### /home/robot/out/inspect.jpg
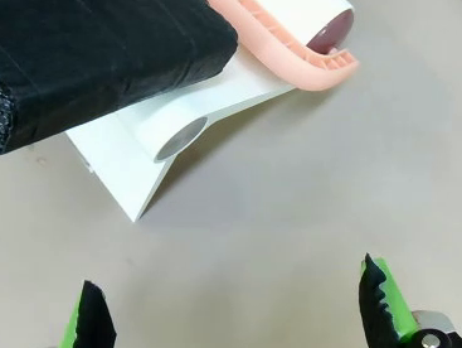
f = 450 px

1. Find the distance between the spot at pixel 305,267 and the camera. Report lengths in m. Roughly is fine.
About 0.23 meters.
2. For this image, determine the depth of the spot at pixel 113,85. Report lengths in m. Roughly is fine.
About 0.10 meters.
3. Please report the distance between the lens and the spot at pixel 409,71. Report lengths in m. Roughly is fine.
About 0.23 meters.
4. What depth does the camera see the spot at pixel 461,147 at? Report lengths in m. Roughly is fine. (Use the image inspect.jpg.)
About 0.23 meters.
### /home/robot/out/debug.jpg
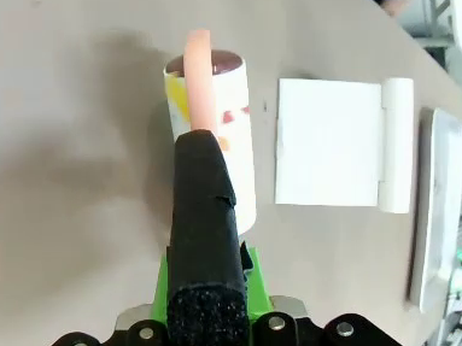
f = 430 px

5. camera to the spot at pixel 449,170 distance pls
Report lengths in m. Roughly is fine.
About 0.90 meters.
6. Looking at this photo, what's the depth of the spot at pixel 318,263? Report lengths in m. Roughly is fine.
About 0.43 meters.
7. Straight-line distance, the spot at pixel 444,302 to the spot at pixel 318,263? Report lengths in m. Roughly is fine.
About 0.84 meters.
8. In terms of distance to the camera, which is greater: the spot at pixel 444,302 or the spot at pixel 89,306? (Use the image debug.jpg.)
The spot at pixel 444,302.
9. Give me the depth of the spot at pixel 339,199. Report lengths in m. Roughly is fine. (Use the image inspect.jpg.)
About 0.23 meters.
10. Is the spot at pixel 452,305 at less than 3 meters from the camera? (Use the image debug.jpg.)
Yep.
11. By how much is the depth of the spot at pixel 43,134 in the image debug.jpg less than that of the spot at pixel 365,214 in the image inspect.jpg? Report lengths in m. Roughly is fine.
0.03 meters.
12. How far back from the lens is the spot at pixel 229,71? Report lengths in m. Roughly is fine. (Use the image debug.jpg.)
About 0.20 meters.
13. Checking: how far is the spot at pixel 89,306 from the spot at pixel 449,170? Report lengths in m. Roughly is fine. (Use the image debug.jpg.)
About 0.89 meters.
